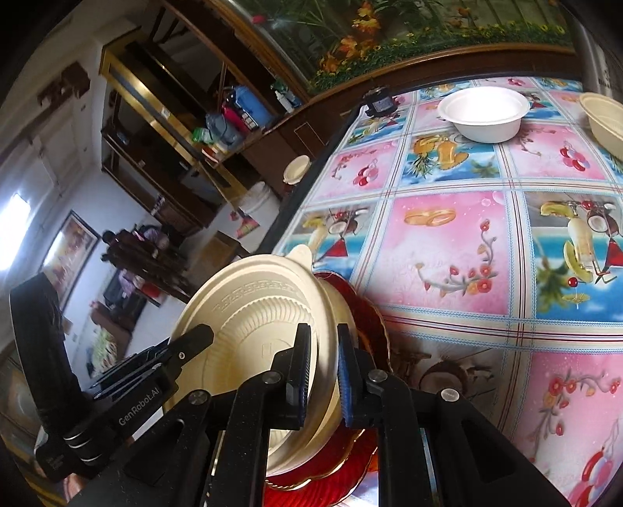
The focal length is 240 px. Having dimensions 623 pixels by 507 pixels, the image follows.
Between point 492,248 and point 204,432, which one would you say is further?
point 492,248

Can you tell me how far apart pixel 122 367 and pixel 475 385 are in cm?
26.0

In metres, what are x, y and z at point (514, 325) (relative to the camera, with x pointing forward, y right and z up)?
(0.117, 0.131, -0.038)

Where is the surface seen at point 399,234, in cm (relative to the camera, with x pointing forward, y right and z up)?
(22.2, 7.9, 3.2)

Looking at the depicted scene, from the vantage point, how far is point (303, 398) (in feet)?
0.245

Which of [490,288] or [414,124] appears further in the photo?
[414,124]

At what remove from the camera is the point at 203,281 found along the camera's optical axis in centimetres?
110.7

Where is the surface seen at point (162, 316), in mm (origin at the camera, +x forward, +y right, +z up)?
(2642, -2052, -638)

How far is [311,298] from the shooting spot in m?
0.123

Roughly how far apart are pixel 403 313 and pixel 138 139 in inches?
163.88

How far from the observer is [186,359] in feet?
0.483

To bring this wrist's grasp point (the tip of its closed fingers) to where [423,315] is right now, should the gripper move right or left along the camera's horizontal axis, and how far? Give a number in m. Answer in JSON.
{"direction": "right", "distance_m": 0.078}

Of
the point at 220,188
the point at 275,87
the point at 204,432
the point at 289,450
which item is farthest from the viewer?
the point at 220,188

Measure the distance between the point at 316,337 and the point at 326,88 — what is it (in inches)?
55.60

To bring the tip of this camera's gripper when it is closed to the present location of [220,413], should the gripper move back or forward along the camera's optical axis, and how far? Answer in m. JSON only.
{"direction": "back", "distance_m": 0.063}

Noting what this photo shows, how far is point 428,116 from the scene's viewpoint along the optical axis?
0.322m

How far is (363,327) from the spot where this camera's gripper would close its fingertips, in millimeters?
28

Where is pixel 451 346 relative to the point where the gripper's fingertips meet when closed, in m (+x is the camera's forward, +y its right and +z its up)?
(0.009, 0.090, -0.016)

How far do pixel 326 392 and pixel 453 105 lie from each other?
0.361m

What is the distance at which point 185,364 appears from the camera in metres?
0.158

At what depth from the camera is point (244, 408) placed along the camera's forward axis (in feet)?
0.203

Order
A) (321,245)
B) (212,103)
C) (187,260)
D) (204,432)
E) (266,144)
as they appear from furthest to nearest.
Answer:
1. (187,260)
2. (212,103)
3. (266,144)
4. (321,245)
5. (204,432)

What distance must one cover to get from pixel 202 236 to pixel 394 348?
12.407 ft

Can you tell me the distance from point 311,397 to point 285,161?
1553 mm

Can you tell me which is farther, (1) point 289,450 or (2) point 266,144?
(2) point 266,144

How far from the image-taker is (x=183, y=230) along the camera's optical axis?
12.470ft

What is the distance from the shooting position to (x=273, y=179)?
1637mm
